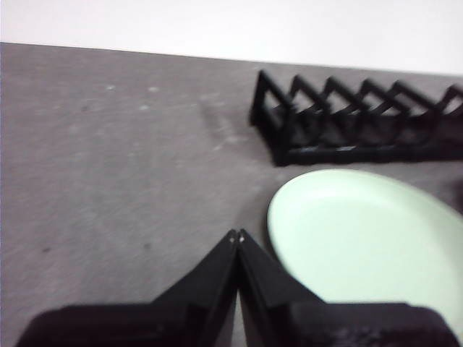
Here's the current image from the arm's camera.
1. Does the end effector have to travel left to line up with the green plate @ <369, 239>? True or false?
false
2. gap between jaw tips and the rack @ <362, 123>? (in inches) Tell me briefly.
About 16.2 in from the rack @ <362, 123>.
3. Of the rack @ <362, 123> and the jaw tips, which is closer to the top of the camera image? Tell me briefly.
The rack @ <362, 123> is closer to the top edge than the jaw tips.
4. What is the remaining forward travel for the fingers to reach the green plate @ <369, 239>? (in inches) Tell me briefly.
About 6.4 in.
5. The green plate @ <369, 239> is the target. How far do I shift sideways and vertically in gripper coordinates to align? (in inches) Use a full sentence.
It's 4.8 in right and 3.8 in down in the gripper's frame.
